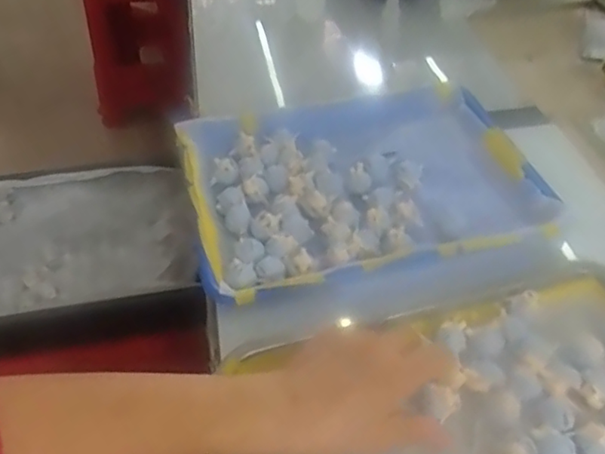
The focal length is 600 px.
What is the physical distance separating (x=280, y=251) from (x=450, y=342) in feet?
0.530

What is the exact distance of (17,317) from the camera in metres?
0.791

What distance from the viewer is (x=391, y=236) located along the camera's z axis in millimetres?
530

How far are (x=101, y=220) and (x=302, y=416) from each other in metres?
0.653

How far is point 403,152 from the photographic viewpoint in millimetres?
627

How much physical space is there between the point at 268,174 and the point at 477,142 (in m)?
0.225

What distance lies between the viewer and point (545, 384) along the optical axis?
0.434m

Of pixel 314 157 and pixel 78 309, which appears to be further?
pixel 78 309

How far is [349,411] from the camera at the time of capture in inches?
14.06

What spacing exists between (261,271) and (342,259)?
0.070 meters

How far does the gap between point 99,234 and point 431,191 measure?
531mm

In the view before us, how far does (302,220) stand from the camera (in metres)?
0.560

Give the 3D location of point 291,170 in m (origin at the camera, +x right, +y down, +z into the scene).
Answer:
(-0.011, -0.057, 0.606)

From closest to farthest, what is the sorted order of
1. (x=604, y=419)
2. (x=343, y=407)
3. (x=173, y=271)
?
(x=343, y=407), (x=604, y=419), (x=173, y=271)

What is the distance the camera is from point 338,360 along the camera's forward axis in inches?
14.46

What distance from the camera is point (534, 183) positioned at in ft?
1.906

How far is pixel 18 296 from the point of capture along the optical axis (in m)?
0.832

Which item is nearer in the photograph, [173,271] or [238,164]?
[238,164]

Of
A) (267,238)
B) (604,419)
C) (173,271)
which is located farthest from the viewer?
(173,271)

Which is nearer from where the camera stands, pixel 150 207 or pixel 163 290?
pixel 163 290

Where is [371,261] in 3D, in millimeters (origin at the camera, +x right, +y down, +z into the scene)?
(58, 29, 505)

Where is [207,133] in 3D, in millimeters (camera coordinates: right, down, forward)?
(-102, -100, 639)

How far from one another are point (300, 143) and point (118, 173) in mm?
484
